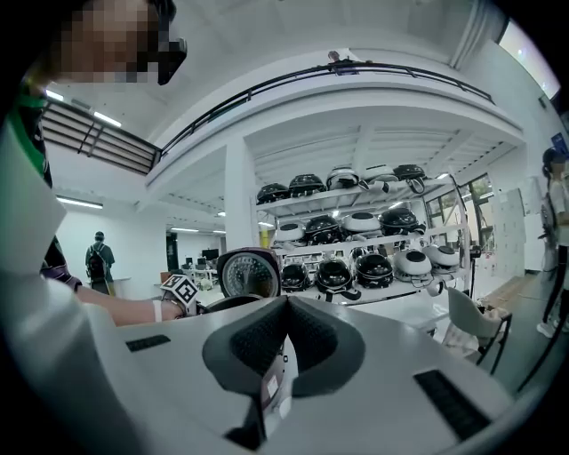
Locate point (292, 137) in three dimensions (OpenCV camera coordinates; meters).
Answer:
(0.088, -1.305, 1.626)

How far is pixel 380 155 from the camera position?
2.046 m

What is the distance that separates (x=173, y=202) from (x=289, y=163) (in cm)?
279.1

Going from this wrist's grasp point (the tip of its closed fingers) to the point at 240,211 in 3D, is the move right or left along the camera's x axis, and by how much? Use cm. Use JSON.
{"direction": "left", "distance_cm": 40.6}

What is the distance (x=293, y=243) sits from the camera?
1124 mm

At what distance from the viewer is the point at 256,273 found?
0.498 metres

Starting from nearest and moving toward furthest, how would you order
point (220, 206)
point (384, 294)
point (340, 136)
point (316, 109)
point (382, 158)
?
1. point (384, 294)
2. point (316, 109)
3. point (340, 136)
4. point (382, 158)
5. point (220, 206)

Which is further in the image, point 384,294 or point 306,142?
point 306,142

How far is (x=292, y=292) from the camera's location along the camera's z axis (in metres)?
1.224

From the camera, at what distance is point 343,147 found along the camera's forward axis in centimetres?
189.0

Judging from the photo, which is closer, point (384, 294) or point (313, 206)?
point (384, 294)

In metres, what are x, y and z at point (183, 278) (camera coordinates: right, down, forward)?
(-0.290, 0.131, 0.314)

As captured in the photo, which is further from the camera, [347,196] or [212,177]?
[212,177]

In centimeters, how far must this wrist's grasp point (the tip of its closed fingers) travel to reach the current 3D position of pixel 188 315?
36.8

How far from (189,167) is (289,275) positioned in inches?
75.94

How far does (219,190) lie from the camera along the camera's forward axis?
2.904 meters

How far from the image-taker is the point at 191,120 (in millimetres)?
2763

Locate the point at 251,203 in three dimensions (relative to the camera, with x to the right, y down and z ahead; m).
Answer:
(-0.340, -0.270, 1.254)

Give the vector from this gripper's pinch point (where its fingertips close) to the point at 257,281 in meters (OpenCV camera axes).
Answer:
(-0.106, 0.139, 0.394)

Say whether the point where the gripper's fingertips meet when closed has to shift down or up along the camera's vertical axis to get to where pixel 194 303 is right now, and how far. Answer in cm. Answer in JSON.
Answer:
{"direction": "down", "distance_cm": 14.9}

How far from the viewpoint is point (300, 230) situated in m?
1.213

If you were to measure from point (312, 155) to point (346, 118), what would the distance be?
1.036 meters

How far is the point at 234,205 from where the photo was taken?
118.4 cm

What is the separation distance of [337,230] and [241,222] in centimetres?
83.2

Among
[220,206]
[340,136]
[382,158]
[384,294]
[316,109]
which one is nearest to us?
[384,294]

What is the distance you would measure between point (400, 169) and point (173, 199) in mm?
4074

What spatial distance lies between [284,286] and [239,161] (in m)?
1.312
